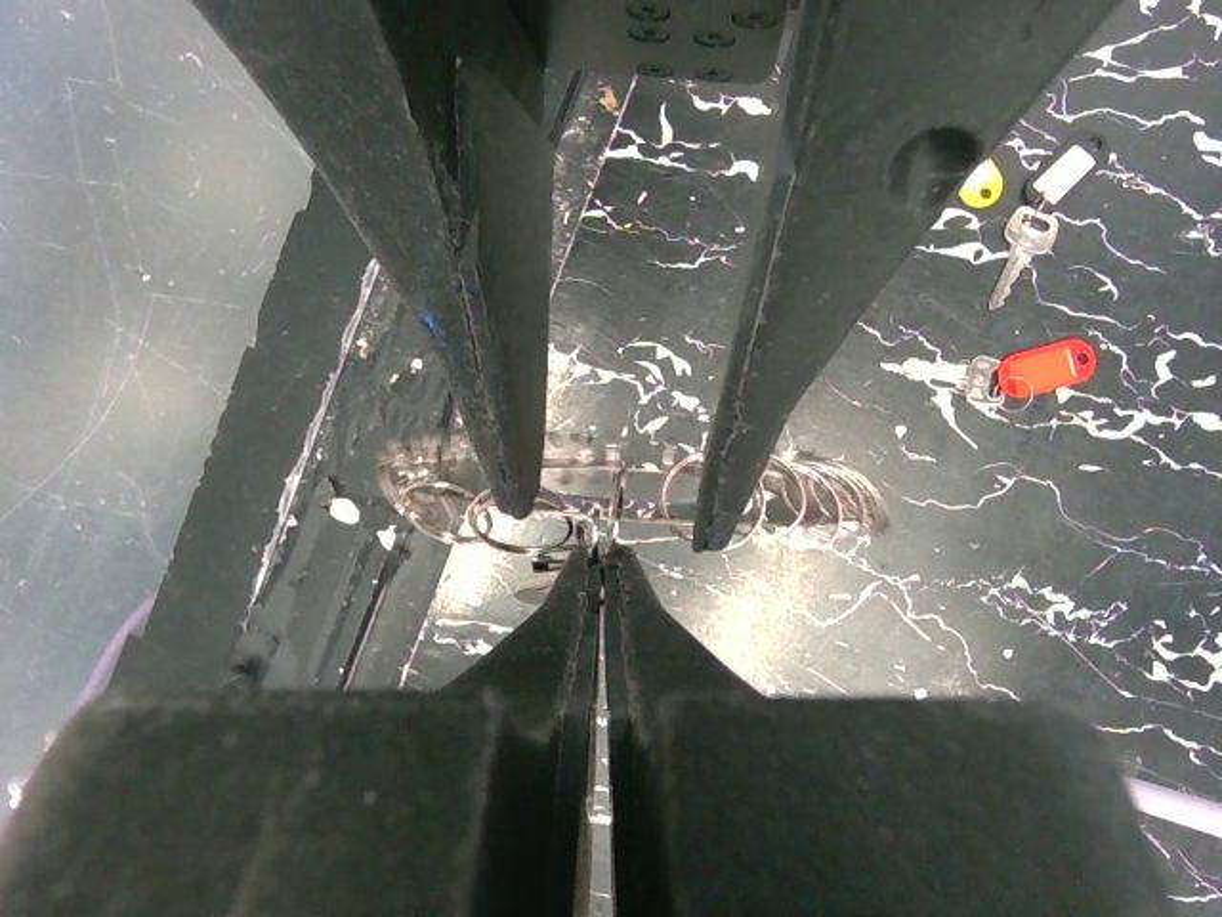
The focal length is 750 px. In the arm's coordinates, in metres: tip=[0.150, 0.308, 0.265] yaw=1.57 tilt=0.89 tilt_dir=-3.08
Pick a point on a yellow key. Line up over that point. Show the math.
Yellow key: pixel (982, 190)
Where the gripper would land: (645, 513)
Gap right in the picture ≈ 0.172 m
Gap up in the picture ≈ 0.164 m
Picture right, in the arm's axes = (cos(yaw), sin(yaw)) = (cos(1.57), sin(1.57)) = (0.001, 1.000)
Picture up, in the arm's axes = (-sin(yaw), cos(yaw)) = (-1.000, 0.001)
Move = gap right · picture right + gap up · picture up = 0.172 · (0.001, 1.000) + 0.164 · (-1.000, 0.001) = (-0.164, 0.172) m
New position = tip + move = (0.150, 0.308) + (-0.164, 0.172) = (-0.014, 0.480) m
Length of the move = √((-0.164)² + 0.172²) = 0.238 m
Lined up already (within 0.02 m)? 0.238 ≥ 0.02, so no
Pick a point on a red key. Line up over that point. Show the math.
Red key: pixel (1037, 371)
Where the gripper would land: (645, 513)
Gap right in the picture ≈ 0.198 m
Gap up in the picture ≈ 0.072 m
Picture right, in the arm's axes = (cos(yaw), sin(yaw)) = (cos(1.57), sin(1.57)) = (0.001, 1.000)
Picture up, in the arm's axes = (-sin(yaw), cos(yaw)) = (-1.000, 0.001)
Move = gap right · picture right + gap up · picture up = 0.198 · (0.001, 1.000) + 0.072 · (-1.000, 0.001) = (-0.072, 0.198) m
New position = tip + move = (0.150, 0.308) + (-0.072, 0.198) = (0.078, 0.506) m
Length of the move = √((-0.072)² + 0.198²) = 0.211 m
Lined up already (within 0.02 m)? 0.211 ≥ 0.02, so no
